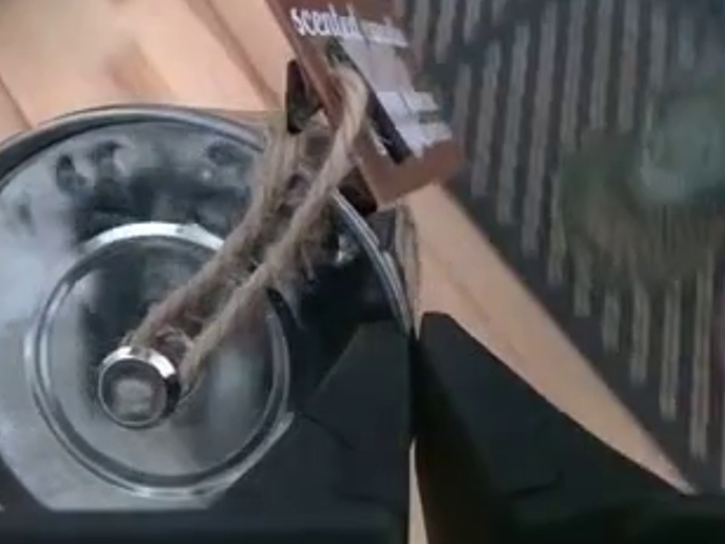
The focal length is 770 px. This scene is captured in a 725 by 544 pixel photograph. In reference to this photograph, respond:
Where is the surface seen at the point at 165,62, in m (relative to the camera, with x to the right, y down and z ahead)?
(-0.133, -0.141, 0.500)

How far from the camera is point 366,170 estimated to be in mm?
110

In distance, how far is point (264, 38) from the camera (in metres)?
0.496

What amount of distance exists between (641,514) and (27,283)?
0.365 feet

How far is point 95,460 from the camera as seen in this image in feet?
0.422

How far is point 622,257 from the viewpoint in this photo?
304 mm

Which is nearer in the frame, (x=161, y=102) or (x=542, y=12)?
(x=542, y=12)

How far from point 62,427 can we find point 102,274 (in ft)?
0.086

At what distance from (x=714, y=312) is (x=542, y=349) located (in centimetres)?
15.1

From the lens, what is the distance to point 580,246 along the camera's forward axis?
0.307m

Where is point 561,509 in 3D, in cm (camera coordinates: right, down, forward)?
(1.5, 1.8, 6.0)

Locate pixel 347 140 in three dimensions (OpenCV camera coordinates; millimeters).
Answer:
(-2, -19, 109)

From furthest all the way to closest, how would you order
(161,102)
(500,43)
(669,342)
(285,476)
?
(161,102) > (500,43) > (669,342) > (285,476)

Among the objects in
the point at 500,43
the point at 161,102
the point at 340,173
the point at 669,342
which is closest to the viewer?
the point at 340,173

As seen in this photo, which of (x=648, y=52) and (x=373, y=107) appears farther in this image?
(x=648, y=52)

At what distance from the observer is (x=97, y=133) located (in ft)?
0.400

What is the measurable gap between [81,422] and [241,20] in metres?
0.422

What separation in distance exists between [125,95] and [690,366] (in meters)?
0.381

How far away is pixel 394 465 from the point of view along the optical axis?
0.066 m

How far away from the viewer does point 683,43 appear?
1.044 feet

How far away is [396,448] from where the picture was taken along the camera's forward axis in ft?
0.225

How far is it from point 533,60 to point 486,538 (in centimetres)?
28.6
